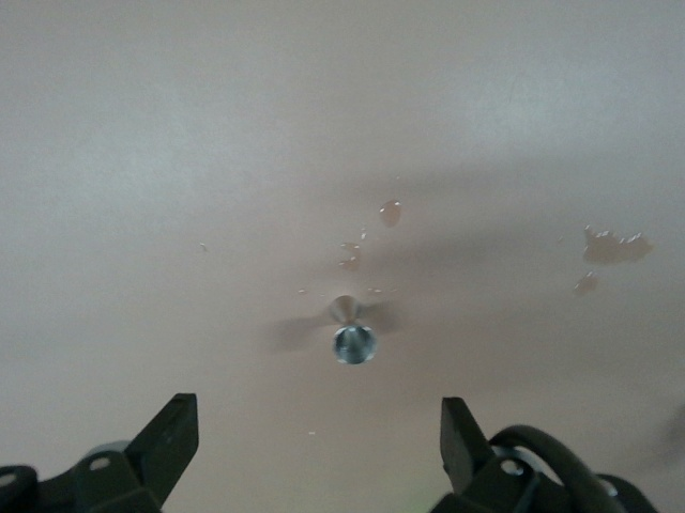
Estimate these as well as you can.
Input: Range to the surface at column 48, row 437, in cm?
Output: 56.9 cm.
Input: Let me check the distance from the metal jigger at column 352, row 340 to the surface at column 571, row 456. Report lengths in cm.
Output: I get 36.0 cm.
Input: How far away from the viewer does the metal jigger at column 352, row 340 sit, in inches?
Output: Approximately 18.5 in.
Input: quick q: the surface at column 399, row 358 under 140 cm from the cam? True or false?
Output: True
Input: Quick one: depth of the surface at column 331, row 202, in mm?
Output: Depth: 538 mm.
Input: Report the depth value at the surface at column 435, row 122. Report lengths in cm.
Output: Roughly 52.9 cm from the viewpoint.
